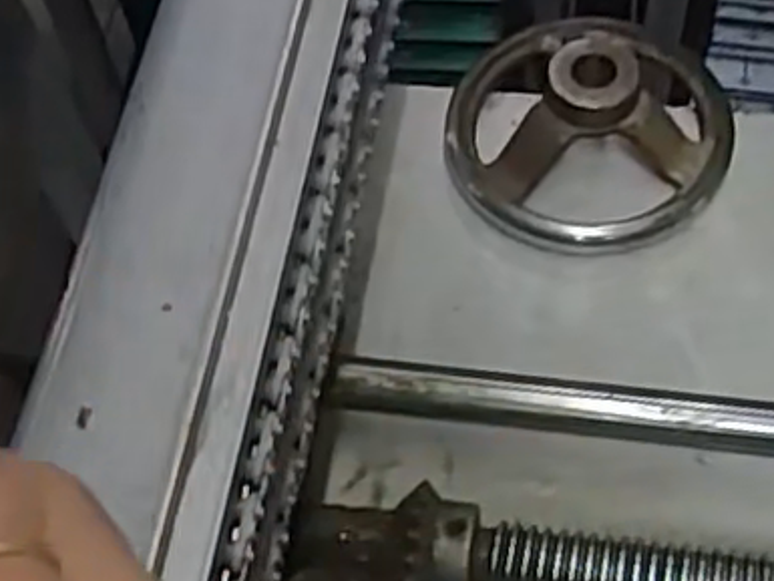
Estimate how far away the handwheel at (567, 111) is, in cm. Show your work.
Endpoints: (443, 135), (734, 135)
Physical size: about 9.5 cm
Size in pixels = 734 - 443 = 291 px
Focal length: about 1180 px
Distance from the camera = focal length * physical size / size in pixels = 1180 * 9.5 / 291 = 38.5 cm
